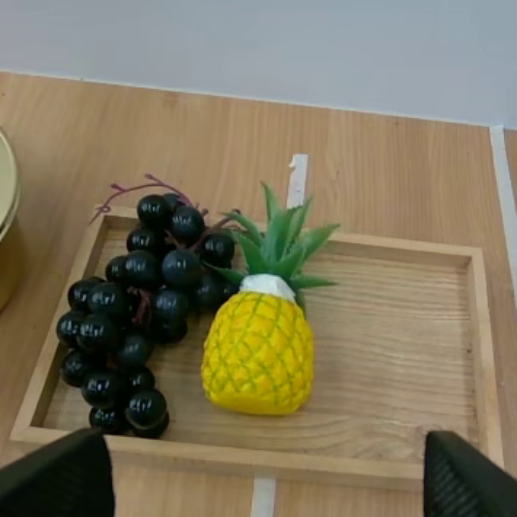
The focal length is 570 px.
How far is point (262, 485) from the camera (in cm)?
31.1
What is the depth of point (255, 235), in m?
0.338
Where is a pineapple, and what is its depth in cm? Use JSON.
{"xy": [258, 363], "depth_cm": 28.1}
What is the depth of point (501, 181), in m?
0.450
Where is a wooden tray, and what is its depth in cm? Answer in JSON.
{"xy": [404, 344], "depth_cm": 35.6}
